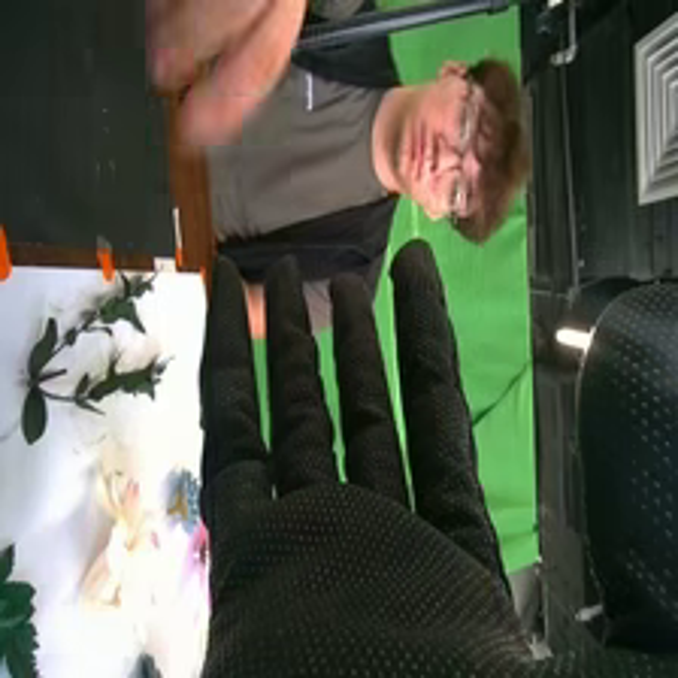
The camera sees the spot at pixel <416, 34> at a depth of 133.9 centimeters.
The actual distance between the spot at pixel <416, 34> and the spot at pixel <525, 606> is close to 248.1 centimeters.
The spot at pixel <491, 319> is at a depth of 129.1 centimeters.
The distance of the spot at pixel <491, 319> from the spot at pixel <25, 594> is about 133.9 centimeters.
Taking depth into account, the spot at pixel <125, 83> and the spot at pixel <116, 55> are 1.4 centimeters apart.
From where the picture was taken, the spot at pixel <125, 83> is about 28.8 centimeters away.
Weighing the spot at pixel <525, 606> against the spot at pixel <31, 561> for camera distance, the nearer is the spot at pixel <31, 561>.
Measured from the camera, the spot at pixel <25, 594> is 16.8 centimeters away.
